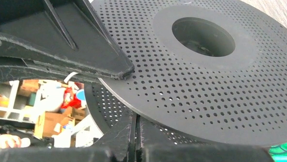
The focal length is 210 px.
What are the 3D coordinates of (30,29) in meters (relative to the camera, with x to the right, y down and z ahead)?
(-0.072, -0.033, 0.133)

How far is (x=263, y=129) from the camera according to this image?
12.2 centimetres

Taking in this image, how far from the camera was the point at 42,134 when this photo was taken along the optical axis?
2.737 meters

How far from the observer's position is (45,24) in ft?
0.448

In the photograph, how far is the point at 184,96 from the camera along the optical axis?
5.06 inches

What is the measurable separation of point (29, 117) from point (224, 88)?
152.52 inches

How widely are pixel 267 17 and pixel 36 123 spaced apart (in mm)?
3459

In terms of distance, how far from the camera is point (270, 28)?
197 mm

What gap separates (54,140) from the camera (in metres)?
1.013

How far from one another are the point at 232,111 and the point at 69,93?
10.379ft

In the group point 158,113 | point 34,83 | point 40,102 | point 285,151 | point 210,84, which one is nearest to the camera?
point 158,113

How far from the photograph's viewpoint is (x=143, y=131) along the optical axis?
0.095 meters

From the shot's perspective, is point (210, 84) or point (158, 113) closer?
point (158, 113)

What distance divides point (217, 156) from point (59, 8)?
5.81 inches

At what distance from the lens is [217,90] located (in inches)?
5.31

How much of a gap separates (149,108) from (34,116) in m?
3.683

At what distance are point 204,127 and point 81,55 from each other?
83 mm

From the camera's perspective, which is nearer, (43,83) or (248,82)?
(248,82)

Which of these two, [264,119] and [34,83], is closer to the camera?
[264,119]

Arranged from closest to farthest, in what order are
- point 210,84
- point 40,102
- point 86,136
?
point 210,84, point 86,136, point 40,102

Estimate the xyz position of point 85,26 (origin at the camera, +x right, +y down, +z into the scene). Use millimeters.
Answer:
(-39, -37, 139)

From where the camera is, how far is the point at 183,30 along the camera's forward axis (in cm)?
18.6

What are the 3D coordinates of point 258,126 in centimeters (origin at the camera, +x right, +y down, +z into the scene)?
(6.8, 2.7, 12.3)
